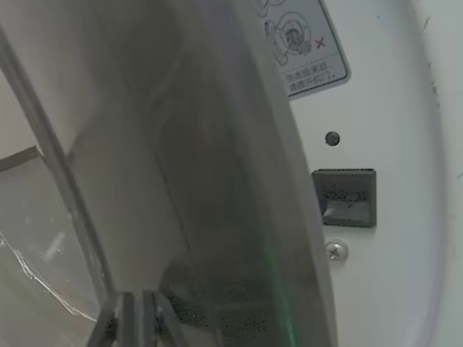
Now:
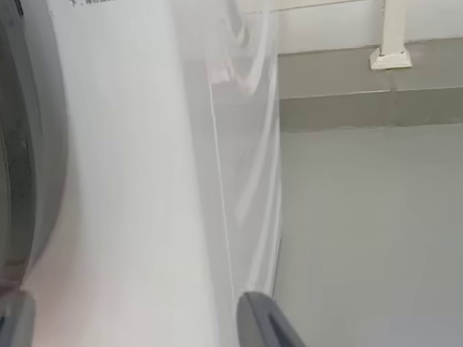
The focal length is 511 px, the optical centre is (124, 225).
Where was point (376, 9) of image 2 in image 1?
out of view
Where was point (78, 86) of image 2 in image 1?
out of view
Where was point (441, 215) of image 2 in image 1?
out of view
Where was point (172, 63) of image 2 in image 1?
out of view
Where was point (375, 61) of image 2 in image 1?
out of view
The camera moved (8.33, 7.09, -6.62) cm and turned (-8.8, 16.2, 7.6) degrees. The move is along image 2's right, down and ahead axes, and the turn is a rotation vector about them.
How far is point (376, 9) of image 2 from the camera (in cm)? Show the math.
Same point in image 1: out of view, so can't triangulate
Depth by eye ≈ 85.2 cm
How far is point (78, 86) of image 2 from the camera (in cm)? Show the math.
Same point in image 1: out of view, so can't triangulate
Depth by eye ≈ 25.1 cm
